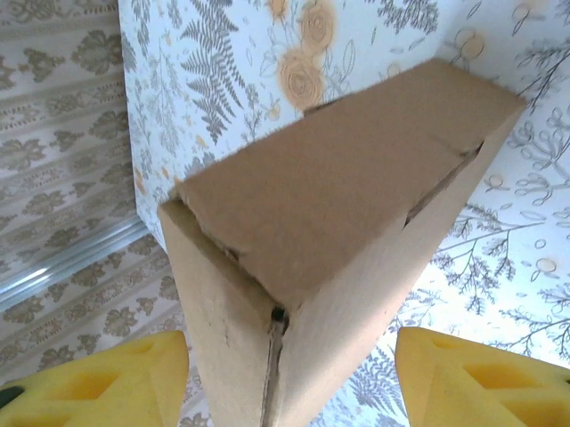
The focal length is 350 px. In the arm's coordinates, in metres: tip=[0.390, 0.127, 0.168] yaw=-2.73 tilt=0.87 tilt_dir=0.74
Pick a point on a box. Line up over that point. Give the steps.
Box: at (301, 239)
Where the gripper would land: (302, 336)
Offset right in the image ≈ -0.008 m
Offset up in the image ≈ 0.026 m
Image right, in the arm's axes = (cos(yaw), sin(yaw)) = (cos(-2.73), sin(-2.73)) = (-0.916, -0.400)
Image up, in the arm's axes = (-sin(yaw), cos(yaw)) = (0.400, -0.916)
Move = offset right * image right + offset up * image up = -0.008 * (-0.916, -0.400) + 0.026 * (0.400, -0.916) = (0.018, -0.021) m
Target = tip + move = (0.390, 0.127) + (0.018, -0.021) = (0.408, 0.106) m
Distance to move = sqrt(0.018^2 + (-0.021)^2) = 0.028 m
Lined up to begin with (within 0.02 m)? 0.028 >= 0.02, so no
